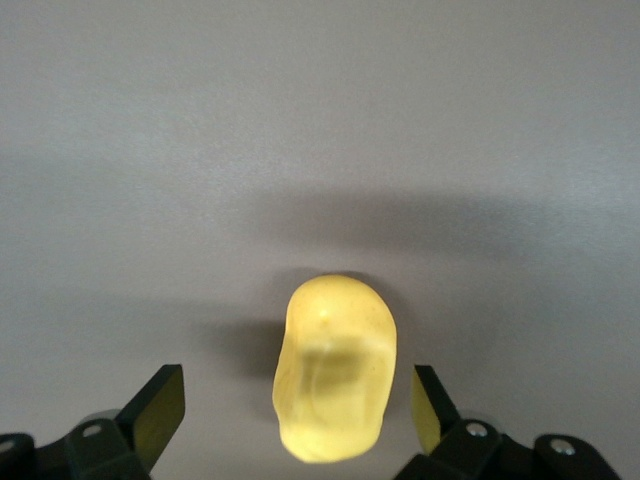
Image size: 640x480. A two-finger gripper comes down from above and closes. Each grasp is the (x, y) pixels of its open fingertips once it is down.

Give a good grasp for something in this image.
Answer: [[256, 349], [410, 366]]

